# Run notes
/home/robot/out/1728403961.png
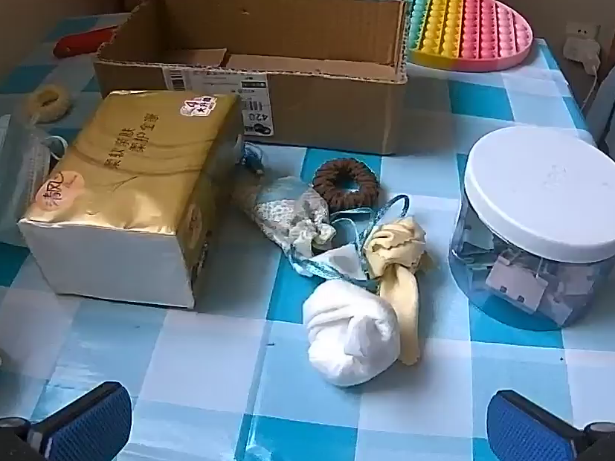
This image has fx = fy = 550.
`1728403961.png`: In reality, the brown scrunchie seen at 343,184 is 4 centimeters wide.
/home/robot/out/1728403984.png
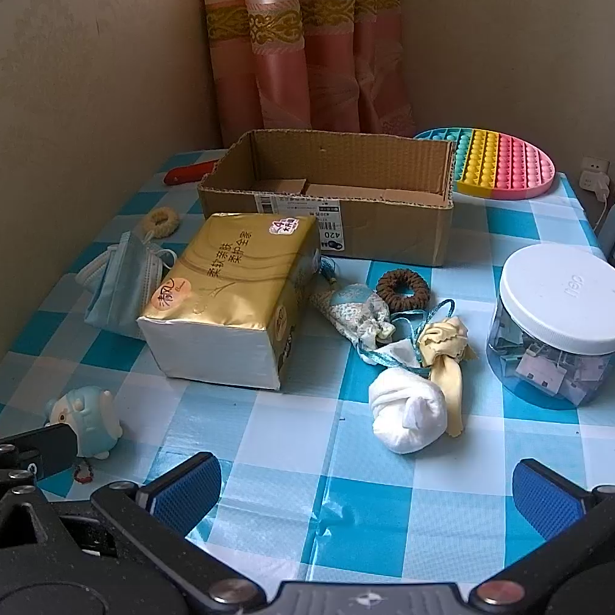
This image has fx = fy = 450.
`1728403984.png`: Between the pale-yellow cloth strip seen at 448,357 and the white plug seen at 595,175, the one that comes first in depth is the pale-yellow cloth strip.
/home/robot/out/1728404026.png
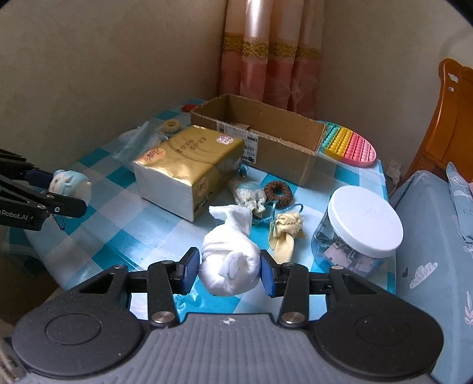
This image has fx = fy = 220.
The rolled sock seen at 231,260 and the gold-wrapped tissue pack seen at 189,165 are 16 centimeters apart.
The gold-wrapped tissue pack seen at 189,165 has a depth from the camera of 26 centimeters.
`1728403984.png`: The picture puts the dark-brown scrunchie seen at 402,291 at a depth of 38 centimeters.
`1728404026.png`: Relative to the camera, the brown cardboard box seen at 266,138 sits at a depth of 32 centimeters.
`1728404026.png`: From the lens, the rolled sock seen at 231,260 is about 12 centimeters away.
